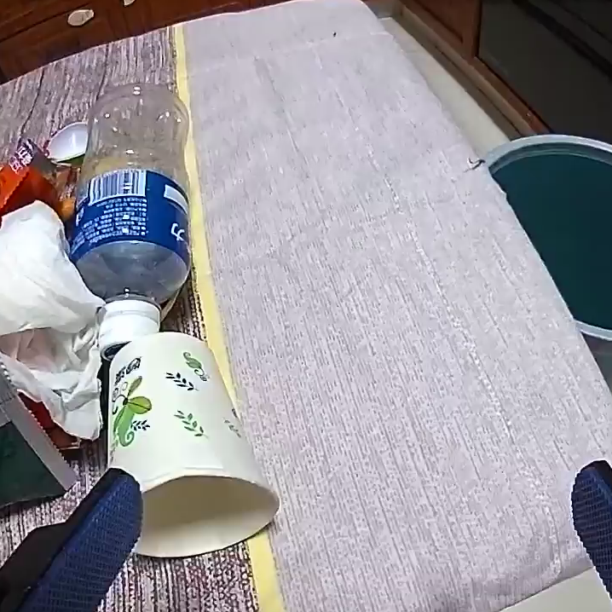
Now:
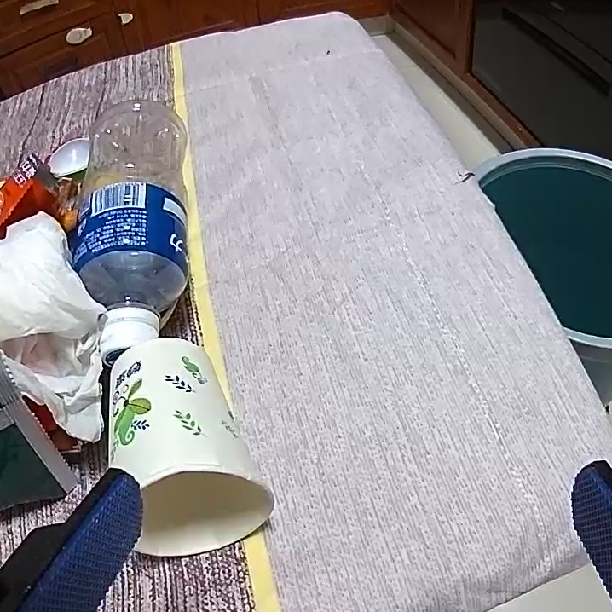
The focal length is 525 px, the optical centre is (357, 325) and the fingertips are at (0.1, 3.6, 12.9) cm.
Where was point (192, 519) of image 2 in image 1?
[194, 520]
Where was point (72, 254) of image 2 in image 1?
[70, 244]
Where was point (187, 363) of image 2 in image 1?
[189, 359]
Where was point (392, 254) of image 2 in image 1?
[401, 243]
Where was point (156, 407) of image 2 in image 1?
[157, 406]
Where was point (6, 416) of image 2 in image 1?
[2, 414]
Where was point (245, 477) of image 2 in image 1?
[249, 480]
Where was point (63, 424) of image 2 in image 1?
[61, 422]
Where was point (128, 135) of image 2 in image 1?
[128, 119]
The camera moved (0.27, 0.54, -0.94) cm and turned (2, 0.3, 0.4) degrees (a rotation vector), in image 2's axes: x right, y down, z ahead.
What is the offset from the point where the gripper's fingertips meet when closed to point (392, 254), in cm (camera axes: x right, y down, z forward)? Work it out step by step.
Match in image 1: (401, 243)
Lens distortion: small
With the camera's turn undone = (401, 243) rotated by (-2, -0.3, -0.4) degrees = (398, 261)
Disparity in y = 261 - 254 = 7 px, too small to triangulate
Depth ≈ 32.0 cm
Right of the camera = (x - centre x) · depth / focal length = (392 - 357) · 32.0 / 525 = 2.1 cm
Down from the camera = (y - centre y) · depth / focal length = (254 - 325) · 32.0 / 525 = -4.3 cm
From the fingertips = (right, down, depth) - fingertips = (2.1, -4.3, 32.0) - (0.1, 3.6, 12.9) = (2.0, -7.9, 19.1) cm
Between the fingers? no
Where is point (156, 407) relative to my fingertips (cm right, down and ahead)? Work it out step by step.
Match in image 1: (157, 406)
Lens distortion: large, but it mostly cancels out here
With the camera's turn undone = (157, 406) rotated by (-2, -0.3, -0.4) degrees = (153, 426)
Disparity in y = 426 - 407 = 19 px
Pixels from centre = 426 - 325 = 101 px
Depth = (focal length · move down - pixels from centre · move ahead) / disparity = (525 · 0.54 - 101 · (-0.94)) / 19 = (283.5 - (-94.94)) / 19 = 378.44 / 19 = 19.9 cm
Right of the camera ≈ -8.1 cm
Down from the camera ≈ 3.3 cm
From the fingertips = (right, down, depth) - fingertips = (-8.1, 3.3, 19.9) - (0.1, 3.6, 12.9) = (-8.2, -0.3, 7.0) cm
Between the fingers? no
